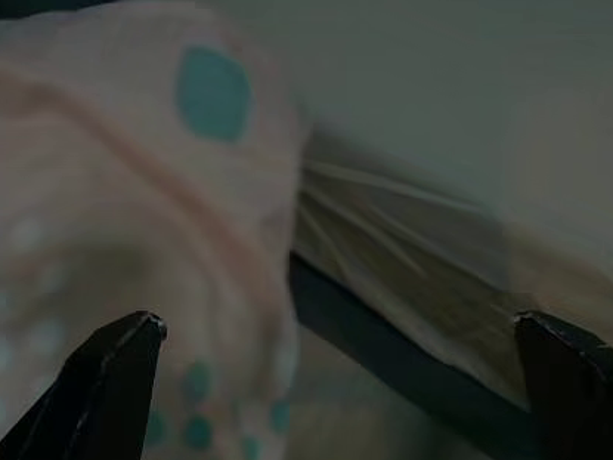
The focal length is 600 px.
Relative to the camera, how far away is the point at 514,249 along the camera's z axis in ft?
1.39

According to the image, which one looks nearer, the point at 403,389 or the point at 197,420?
the point at 197,420

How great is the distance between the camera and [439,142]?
1.464 feet

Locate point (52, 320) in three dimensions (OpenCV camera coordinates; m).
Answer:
(-0.088, 0.031, 0.205)

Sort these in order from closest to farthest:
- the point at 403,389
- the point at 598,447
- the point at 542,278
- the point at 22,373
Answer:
the point at 598,447
the point at 22,373
the point at 542,278
the point at 403,389

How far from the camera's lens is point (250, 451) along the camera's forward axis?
0.785 feet

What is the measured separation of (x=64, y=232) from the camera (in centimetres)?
20.8

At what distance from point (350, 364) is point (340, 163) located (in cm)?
45.5

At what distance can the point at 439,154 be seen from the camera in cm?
44.3

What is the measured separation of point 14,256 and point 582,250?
34.2 centimetres

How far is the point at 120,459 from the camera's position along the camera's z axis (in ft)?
0.29

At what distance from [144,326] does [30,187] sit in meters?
0.12

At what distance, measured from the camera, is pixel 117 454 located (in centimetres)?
8.6

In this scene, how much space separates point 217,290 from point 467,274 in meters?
0.28

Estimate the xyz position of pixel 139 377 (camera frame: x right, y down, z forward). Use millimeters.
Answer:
(-28, 25, 100)

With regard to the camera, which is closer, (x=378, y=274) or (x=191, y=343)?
(x=191, y=343)

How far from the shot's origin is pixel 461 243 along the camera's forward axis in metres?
0.45

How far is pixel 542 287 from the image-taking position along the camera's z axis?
1.390 ft

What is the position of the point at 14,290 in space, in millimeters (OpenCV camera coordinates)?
(-100, 21, 202)

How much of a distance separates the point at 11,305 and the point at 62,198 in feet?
0.13

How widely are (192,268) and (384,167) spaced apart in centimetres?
25.2

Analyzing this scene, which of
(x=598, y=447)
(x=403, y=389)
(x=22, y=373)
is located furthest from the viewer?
(x=403, y=389)

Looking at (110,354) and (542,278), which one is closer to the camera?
(110,354)
